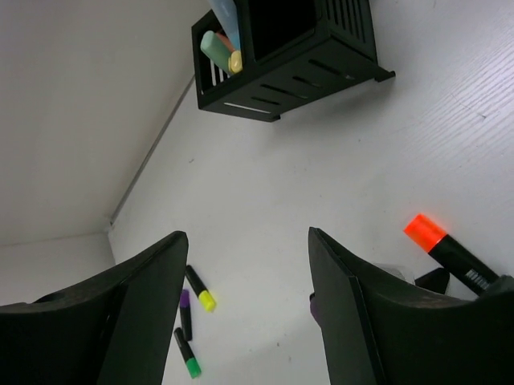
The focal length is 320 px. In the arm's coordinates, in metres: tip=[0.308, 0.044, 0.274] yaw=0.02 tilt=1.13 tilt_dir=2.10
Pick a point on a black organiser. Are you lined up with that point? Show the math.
Black organiser: at (307, 50)
Where the gripper would land, going straight down: (434, 216)
Offset right in the picture: about -0.048 m
Offset up in the picture: about 0.144 m
Picture right, in the arm's axes = (cos(yaw), sin(yaw)) = (cos(0.02), sin(0.02)) = (1.000, 0.020)
Picture up, in the arm's axes = (-sin(yaw), cos(yaw)) = (-0.020, 1.000)
Move = offset right * picture right + offset up * picture up = -0.048 * (1.000, 0.020) + 0.144 * (-0.020, 1.000) = (-0.051, 0.143) m
New position = tip + move = (0.308, 0.044) + (-0.051, 0.143) = (0.257, 0.187) m
Length of the move = sqrt((-0.051)^2 + 0.143^2) = 0.152 m
Lined up (within 0.02 m)? 0.152 >= 0.02, so no
